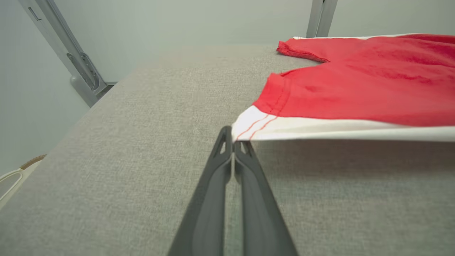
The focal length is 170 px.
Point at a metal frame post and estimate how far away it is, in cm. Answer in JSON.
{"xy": [322, 17], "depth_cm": 55.8}
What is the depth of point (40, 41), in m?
0.479
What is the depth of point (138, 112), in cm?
22.1
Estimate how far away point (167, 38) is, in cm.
68.9
